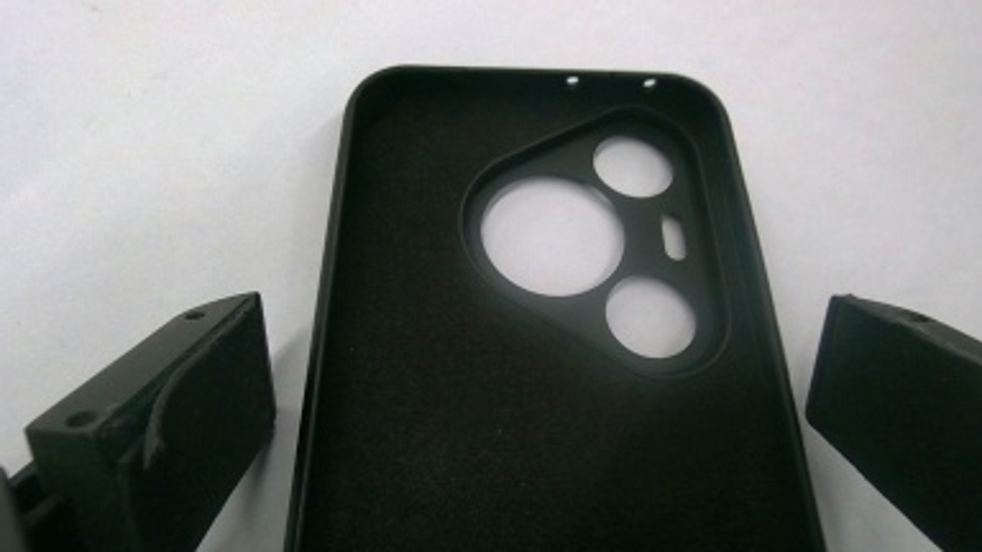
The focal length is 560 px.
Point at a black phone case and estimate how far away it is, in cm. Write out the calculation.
Pixel: (543, 471)
Opposite edges: (313, 341), (778, 341)
Size in the image = 778 - 313 = 465 px
Actual size ≈ 8.4 cm
Distance from the camera = focal length × actual size / size in the image = 560 × 8.4 / 465 = 10.1 cm
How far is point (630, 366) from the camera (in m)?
0.102
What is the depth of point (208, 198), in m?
0.115
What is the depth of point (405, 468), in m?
0.093
